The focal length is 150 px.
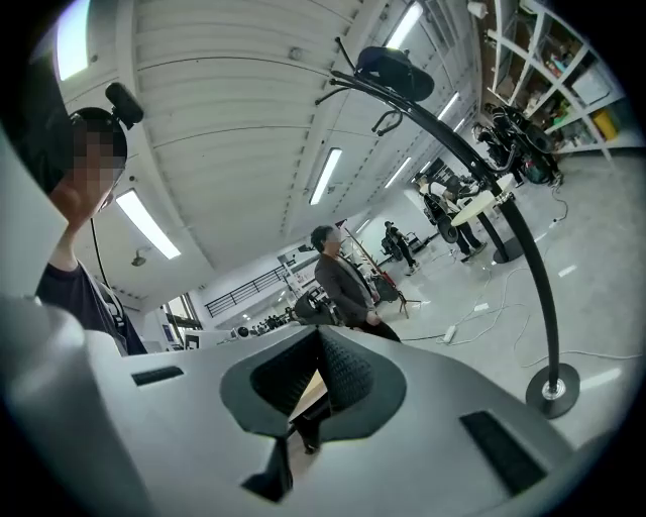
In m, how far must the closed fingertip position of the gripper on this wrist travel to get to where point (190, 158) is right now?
2.026

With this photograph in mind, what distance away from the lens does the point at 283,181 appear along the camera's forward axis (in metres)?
2.394

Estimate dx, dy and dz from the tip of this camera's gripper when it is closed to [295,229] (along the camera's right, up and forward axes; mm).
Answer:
(-656, 716, 3858)

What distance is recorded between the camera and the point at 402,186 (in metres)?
4.360

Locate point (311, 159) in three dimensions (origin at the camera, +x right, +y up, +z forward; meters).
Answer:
(-0.136, 1.447, 2.087)

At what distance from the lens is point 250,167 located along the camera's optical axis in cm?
178.6

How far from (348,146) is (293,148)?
3.904 ft

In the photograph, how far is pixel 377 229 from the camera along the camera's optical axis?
468.0cm

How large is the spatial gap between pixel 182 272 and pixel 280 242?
2379 mm

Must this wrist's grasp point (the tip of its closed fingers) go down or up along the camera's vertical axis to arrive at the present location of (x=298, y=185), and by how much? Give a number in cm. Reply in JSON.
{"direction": "up", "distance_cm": 128.6}

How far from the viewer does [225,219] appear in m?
2.275

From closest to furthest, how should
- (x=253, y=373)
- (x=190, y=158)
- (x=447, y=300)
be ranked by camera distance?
1. (x=253, y=373)
2. (x=190, y=158)
3. (x=447, y=300)

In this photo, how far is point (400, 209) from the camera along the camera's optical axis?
437.1 cm

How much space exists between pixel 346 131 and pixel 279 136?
1.218 metres

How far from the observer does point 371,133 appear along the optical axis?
245.9 centimetres

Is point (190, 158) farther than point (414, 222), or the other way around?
point (414, 222)

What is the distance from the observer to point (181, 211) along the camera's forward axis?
1570 millimetres

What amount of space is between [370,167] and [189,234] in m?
4.139

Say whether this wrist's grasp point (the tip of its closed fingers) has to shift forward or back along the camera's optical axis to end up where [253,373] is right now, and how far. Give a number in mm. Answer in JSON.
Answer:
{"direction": "back", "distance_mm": 37}

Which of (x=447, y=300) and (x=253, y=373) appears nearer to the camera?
(x=253, y=373)

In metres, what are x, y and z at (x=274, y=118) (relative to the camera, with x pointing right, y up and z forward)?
(-0.530, 1.562, 1.368)

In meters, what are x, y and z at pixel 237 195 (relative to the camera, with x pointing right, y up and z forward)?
(-1.234, 0.888, 2.040)

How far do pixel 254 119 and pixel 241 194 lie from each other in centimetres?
109.7

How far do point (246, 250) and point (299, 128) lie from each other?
2.860 m

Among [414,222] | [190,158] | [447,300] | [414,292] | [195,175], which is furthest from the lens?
[414,222]

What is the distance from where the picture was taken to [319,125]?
166.6 centimetres

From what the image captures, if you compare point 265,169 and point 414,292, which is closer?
point 265,169
